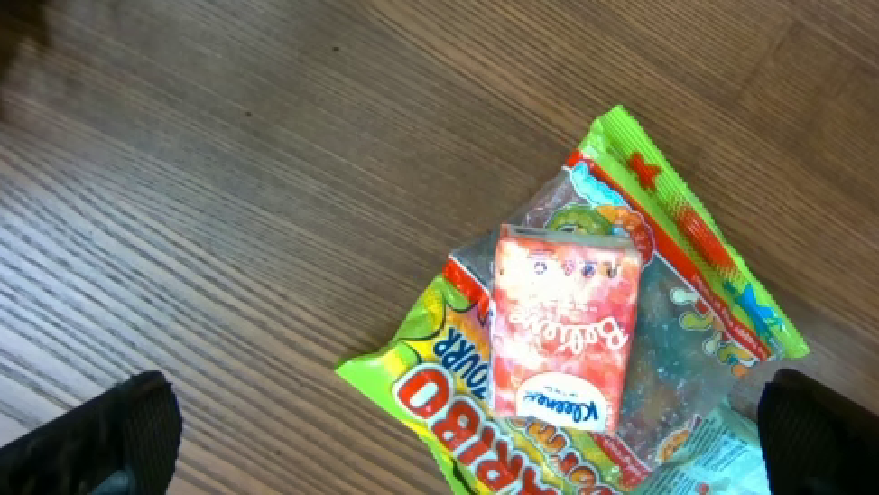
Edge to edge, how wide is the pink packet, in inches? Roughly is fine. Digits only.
2
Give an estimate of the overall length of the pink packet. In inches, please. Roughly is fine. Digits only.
3
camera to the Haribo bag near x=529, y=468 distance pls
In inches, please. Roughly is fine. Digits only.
10
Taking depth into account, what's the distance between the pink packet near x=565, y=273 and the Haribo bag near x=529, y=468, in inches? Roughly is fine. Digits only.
4
